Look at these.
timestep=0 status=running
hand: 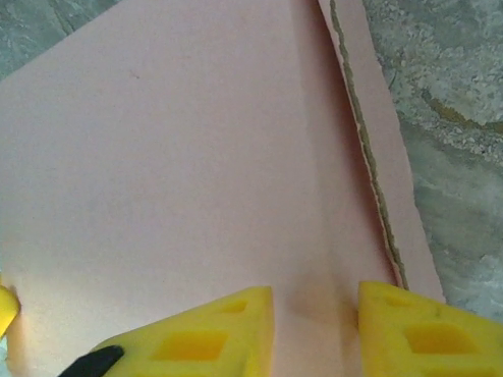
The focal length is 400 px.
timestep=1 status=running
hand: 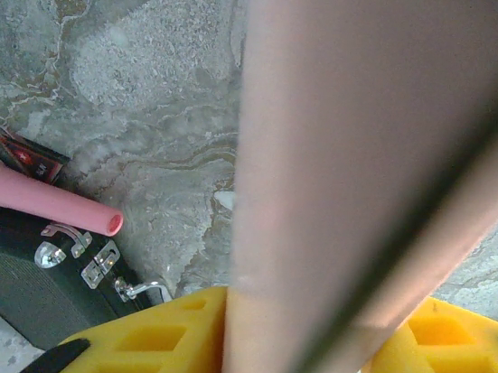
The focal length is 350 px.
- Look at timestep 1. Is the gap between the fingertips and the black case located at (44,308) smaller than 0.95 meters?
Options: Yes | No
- Yes
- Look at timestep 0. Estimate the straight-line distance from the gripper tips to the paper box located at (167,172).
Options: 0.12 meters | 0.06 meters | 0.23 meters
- 0.06 meters
